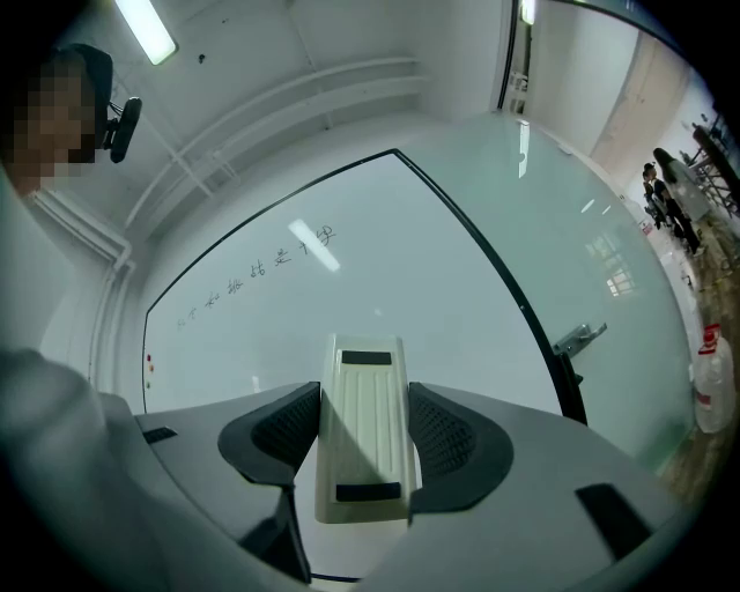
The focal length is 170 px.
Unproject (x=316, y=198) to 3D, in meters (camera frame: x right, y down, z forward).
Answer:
(-0.126, -0.240, 0.381)

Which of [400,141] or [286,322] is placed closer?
[286,322]

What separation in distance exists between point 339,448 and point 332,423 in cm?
1.6

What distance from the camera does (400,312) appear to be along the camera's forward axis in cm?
24.8

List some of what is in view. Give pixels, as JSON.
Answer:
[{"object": "cream eraser", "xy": [365, 463]}]

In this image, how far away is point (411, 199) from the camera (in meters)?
0.318

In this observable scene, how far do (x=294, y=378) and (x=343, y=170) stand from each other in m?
0.490

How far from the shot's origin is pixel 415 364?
220 millimetres

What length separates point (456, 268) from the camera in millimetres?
251

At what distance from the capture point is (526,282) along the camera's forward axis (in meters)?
0.399

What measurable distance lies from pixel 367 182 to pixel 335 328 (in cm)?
33.6

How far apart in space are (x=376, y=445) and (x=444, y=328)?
0.584 ft

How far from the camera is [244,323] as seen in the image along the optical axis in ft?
0.996

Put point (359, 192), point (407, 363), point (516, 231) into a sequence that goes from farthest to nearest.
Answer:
1. point (516, 231)
2. point (359, 192)
3. point (407, 363)

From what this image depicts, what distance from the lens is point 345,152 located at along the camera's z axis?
3.722 ft

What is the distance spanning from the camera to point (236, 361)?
0.279 m

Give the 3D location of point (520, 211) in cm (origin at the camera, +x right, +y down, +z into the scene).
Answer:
(53.8, -30.4, 46.0)

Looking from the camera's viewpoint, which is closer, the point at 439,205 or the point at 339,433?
the point at 339,433
